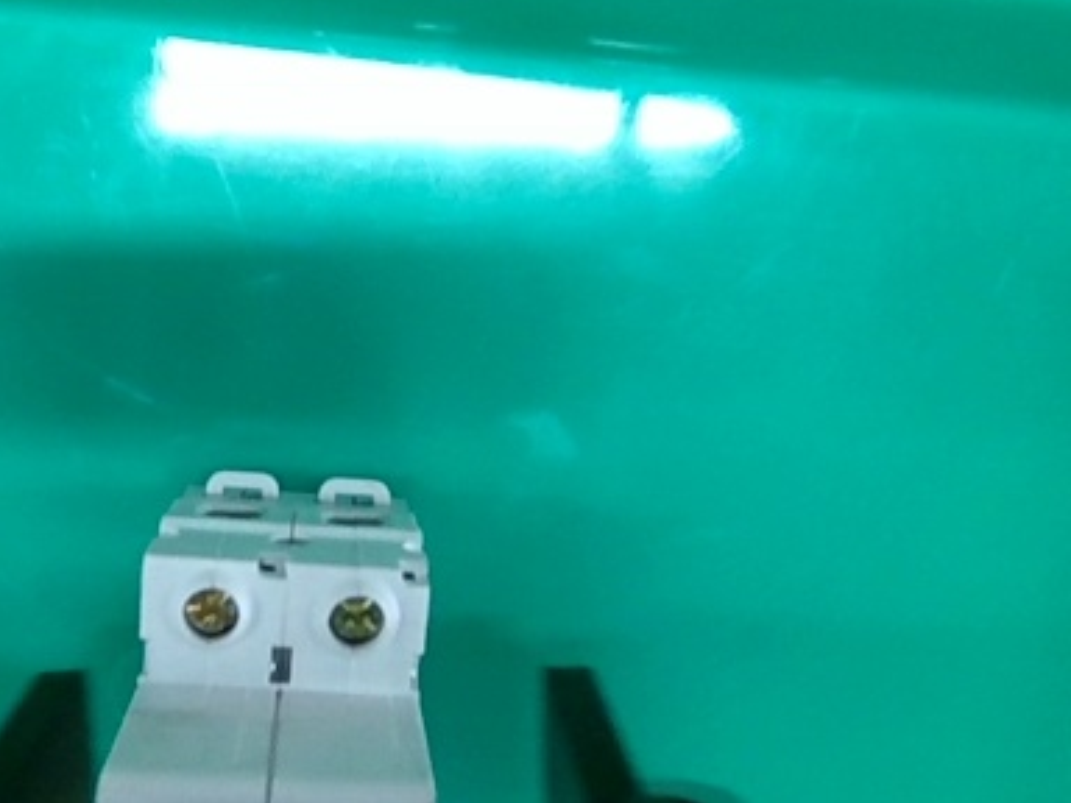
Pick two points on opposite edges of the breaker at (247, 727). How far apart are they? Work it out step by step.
Actual span ≈ 3.5 cm
Edge pixels: (124, 727), (422, 727)
Apparent span = 422 - 124 = 298 px
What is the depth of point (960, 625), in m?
0.182
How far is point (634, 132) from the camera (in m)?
0.170
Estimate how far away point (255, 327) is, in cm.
17.1
